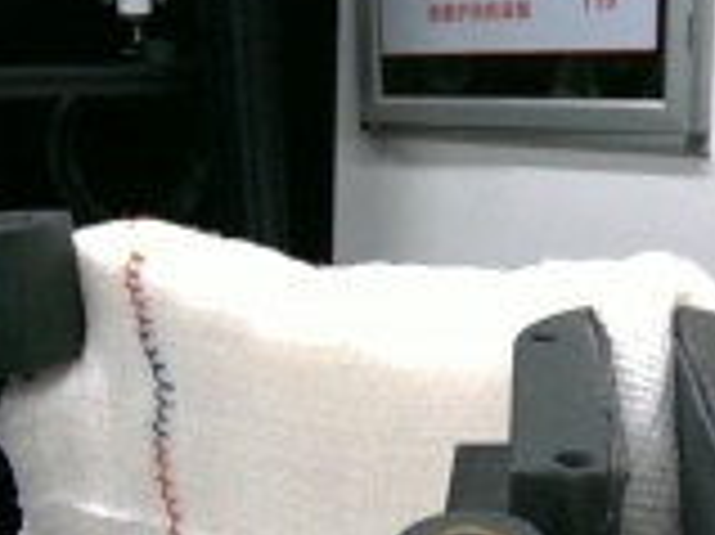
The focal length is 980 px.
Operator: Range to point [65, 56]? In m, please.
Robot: around 1.44 meters
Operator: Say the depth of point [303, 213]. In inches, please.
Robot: around 59 inches
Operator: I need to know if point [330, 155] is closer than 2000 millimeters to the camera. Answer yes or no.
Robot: yes
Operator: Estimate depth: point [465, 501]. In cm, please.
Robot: around 8 centimeters
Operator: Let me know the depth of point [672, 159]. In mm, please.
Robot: around 1306 millimeters
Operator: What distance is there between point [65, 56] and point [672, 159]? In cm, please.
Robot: around 84 centimeters
